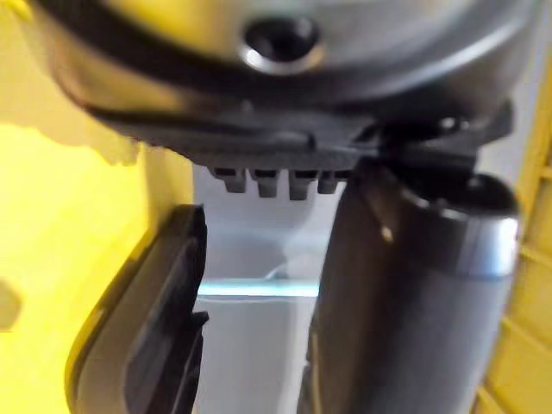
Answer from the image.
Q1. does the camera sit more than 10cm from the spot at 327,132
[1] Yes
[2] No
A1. 2

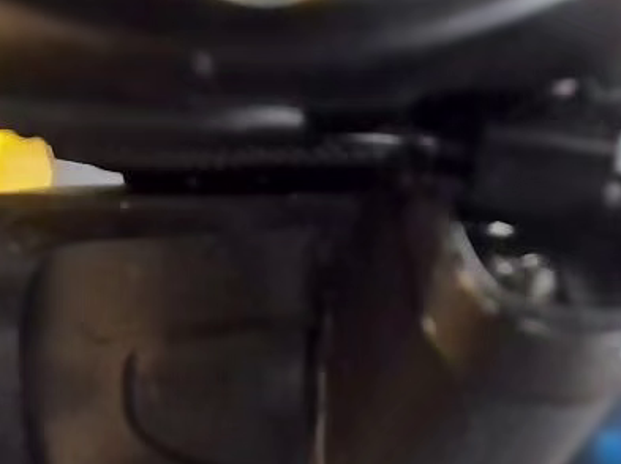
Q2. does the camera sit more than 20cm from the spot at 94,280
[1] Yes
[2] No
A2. 2

